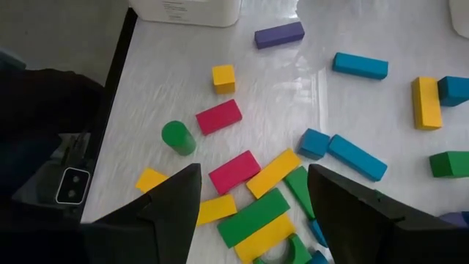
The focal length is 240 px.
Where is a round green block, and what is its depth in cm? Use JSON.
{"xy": [176, 136], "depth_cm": 27.7}
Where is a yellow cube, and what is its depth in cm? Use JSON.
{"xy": [222, 70], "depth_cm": 33.7}
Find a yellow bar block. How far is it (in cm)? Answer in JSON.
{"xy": [287, 161], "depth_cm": 31.2}
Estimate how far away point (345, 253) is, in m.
0.08
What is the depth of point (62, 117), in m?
0.69
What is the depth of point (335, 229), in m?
0.09
